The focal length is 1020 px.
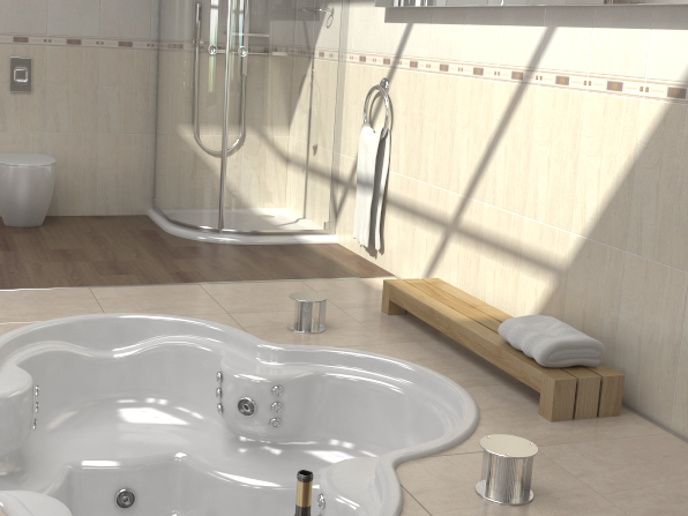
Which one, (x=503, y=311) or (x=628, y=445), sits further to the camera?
(x=503, y=311)

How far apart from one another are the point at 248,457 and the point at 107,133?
292 cm

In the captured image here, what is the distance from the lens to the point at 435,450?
2.97 metres

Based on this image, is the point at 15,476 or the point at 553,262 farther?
the point at 553,262

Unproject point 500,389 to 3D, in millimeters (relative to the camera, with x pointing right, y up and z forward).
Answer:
(529, -446, 3550)

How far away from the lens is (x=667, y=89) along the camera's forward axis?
10.6 feet

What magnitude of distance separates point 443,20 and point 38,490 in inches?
103

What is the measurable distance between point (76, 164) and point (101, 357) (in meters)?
2.33

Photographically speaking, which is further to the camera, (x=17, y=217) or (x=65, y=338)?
(x=17, y=217)

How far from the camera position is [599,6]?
11.6 ft

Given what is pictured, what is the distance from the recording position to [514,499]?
8.89ft

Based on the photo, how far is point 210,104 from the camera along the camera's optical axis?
548 cm

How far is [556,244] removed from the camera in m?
3.82

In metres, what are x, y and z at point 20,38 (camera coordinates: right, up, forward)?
(-1.86, 1.26, 5.72)

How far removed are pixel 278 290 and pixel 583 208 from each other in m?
1.55

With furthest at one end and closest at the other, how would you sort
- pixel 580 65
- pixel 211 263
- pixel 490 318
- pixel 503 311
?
pixel 211 263
pixel 503 311
pixel 490 318
pixel 580 65

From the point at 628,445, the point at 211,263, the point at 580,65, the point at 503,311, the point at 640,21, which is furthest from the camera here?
the point at 211,263

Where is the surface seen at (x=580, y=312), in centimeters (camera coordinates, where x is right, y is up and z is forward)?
(83, -19, 370)

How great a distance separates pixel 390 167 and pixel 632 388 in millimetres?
1995

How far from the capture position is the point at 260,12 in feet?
17.6

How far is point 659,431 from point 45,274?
9.09 ft

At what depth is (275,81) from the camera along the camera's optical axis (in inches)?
215

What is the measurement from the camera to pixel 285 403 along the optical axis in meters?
3.68
